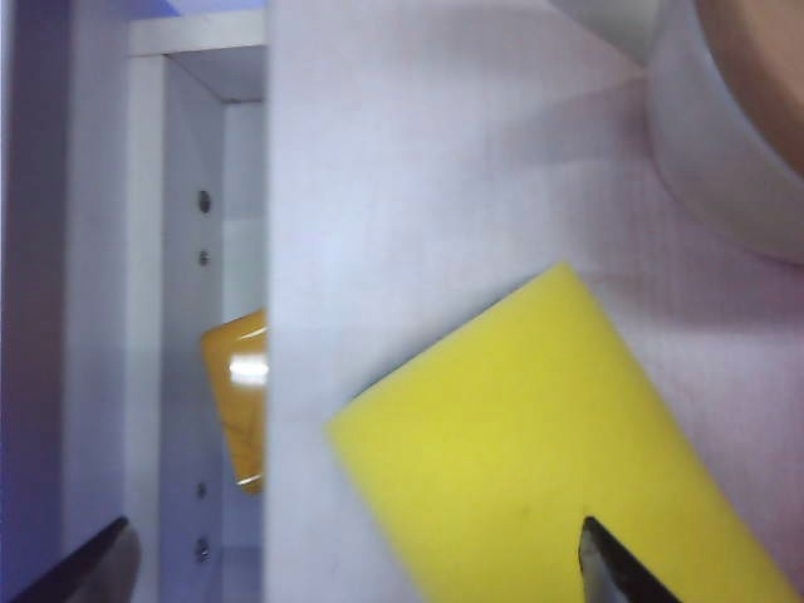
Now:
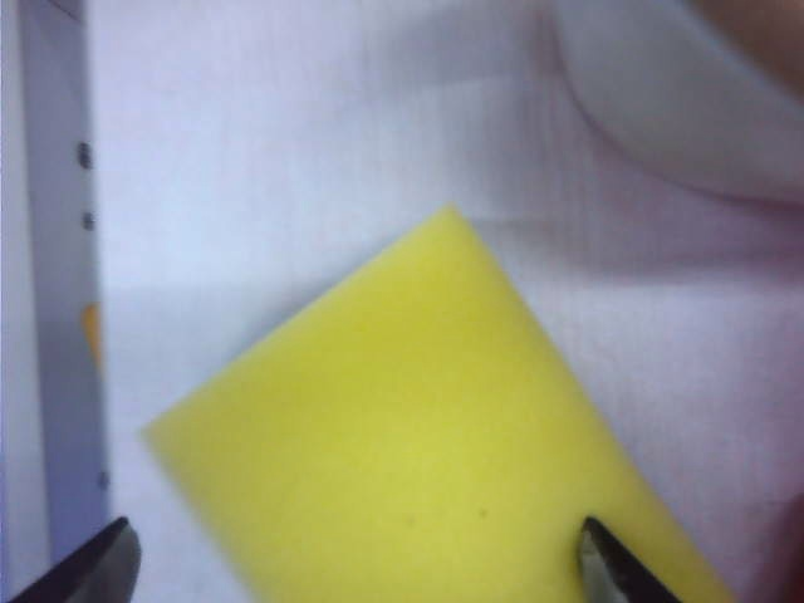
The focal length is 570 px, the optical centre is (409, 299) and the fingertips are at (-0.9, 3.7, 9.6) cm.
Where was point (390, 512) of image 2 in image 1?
[513, 501]
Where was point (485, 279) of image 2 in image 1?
[595, 322]
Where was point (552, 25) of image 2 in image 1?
[644, 121]
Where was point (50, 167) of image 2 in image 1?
[179, 212]
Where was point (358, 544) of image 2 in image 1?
[487, 525]
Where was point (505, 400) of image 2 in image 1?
[610, 417]
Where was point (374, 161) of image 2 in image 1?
[492, 225]
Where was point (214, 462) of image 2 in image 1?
[377, 454]
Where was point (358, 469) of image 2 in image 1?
[488, 466]
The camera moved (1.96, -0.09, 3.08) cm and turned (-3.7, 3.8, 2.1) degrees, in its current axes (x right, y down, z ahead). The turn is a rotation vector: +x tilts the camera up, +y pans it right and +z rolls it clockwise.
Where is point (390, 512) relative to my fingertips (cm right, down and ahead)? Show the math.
Same point in image 1: (513, 501)
Lens distortion: small
Corrected for the turn = (513, 501) rotated by (3.7, -3.8, -2.1) degrees = (479, 456)
Disparity in x = 479 − 390 = 89 px
Pixels from centre = 479 − 409 = 70 px
Depth = (focal length × move right − pixels from centre × move ahead) ÷ disparity = (570 × 1.96 − 70 × 3.08) ÷ 89 = (1117.2 − 215.6) ÷ 89 = 901.6 ÷ 89 = 10.1 cm
Right of the camera = (x − centre x) × depth ÷ focal length = (390 − 409) × 10.1 ÷ 570 = -0.3 cm
Down from the camera = (y − centre y) × depth ÷ focal length = (512 − 299) × 10.1 ÷ 570 = 3.8 cm
Offset = (right, down, depth) − fingertips = (-0.3, 3.8, 10.1) − (-0.9, 3.7, 9.6) = (0.6, 0.1, 0.5) cm
Would closing now pinch that exact spot? maybe
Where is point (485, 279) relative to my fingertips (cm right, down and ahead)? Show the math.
Same point in image 1: (595, 322)
Lens distortion: small
Corrected for the turn = (595, 322) rotated by (3.7, -3.8, -2.1) degrees = (554, 279)
Disparity in x = 554 − 485 = 69 px
Pixels from centre = 554 − 409 = 145 px
Depth = (focal length × move right − pixels from centre × move ahead) ÷ disparity = (570 × 1.96 − 145 × 3.08) ÷ 69 = (1117.2 − 446.6) ÷ 69 = 670.6 ÷ 69 = 9.7 cm
Right of the camera = (x − centre x) × depth ÷ focal length = (485 − 409) × 9.7 ÷ 570 = 1.3 cm
Down from the camera = (y − centre y) × depth ÷ focal length = (279 − 299) × 9.7 ÷ 570 = -0.3 cm
Offset = (right, down, depth) − fingertips = (1.3, -0.3, 9.7) − (-0.9, 3.7, 9.6) = (2.2, -4.0, 0.1) cm
Would closing now pinch that exact spot? no
